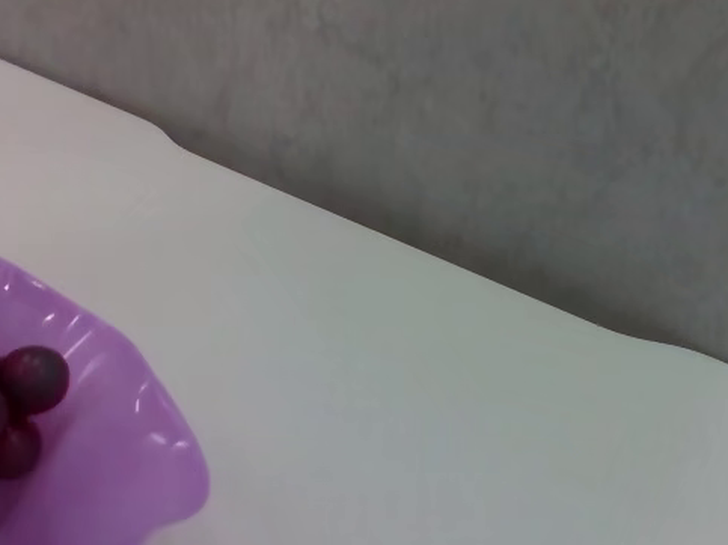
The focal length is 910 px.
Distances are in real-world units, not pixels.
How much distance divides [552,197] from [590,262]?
0.153 ft

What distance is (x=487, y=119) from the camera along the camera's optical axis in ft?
1.823

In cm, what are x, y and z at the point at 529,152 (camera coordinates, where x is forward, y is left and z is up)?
(55.0, -10.0, 7.3)

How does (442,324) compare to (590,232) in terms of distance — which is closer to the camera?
(442,324)

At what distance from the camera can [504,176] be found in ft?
1.847

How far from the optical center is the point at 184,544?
10.92 inches

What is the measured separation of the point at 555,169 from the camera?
0.547 m

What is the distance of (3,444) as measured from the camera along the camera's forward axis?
9.80 inches

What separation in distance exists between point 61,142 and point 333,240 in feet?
0.595

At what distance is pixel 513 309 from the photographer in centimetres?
52.6

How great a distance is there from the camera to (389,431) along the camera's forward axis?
1.200 feet

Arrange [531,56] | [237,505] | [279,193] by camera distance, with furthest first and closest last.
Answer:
[279,193] → [531,56] → [237,505]

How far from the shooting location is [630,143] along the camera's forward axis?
0.521m

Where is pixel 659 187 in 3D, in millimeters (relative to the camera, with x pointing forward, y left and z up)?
(522, -170, 49)

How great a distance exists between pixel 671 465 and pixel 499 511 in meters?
0.109

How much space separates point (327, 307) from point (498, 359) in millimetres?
90

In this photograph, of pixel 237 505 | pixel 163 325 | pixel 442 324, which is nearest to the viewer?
pixel 237 505

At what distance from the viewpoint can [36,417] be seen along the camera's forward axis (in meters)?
0.263

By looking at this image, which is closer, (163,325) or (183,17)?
(163,325)

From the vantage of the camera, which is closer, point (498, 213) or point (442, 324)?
point (442, 324)

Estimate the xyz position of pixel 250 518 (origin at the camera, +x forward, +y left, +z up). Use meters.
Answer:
(0.296, 0.036, -0.080)

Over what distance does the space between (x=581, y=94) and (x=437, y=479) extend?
27.5 centimetres
